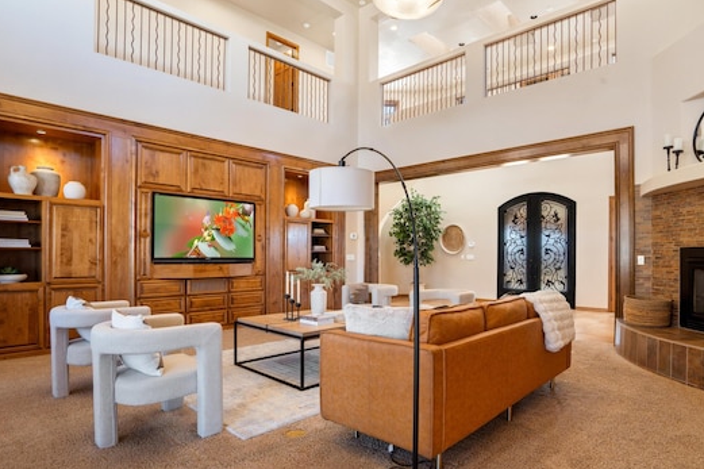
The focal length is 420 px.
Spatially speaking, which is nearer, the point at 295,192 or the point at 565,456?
the point at 565,456

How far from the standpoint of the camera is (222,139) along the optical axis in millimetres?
6358

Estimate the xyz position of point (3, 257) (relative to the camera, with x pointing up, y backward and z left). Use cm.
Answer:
(-28, -512, 394)

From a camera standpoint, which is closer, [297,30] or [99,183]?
[99,183]

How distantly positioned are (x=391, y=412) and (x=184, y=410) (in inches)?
66.5

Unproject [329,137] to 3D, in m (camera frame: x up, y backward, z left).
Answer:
(1.72, -7.69, 0.38)

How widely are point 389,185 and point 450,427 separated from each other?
8910 mm

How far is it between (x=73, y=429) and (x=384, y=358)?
6.85ft

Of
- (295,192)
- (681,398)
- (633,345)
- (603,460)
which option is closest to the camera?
(603,460)

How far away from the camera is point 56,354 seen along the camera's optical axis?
3.39m

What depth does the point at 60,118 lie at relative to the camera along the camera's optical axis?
16.6 feet

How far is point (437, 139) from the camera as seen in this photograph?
7.01 m

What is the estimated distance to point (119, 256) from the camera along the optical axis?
17.7 feet

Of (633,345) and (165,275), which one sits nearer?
(633,345)

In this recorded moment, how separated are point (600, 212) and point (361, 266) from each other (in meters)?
4.87

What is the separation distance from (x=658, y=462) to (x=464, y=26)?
8.50 meters

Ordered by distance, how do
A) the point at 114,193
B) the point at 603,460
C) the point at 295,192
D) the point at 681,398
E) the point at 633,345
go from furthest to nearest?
the point at 295,192, the point at 114,193, the point at 633,345, the point at 681,398, the point at 603,460

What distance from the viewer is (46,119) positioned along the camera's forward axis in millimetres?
4981

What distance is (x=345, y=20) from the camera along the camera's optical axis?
26.9 ft

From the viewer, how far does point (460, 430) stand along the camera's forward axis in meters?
2.15

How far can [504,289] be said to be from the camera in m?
9.15

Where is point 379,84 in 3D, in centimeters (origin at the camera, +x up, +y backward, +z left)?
(273, -789, -52)

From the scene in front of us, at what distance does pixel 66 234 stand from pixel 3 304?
0.93 metres
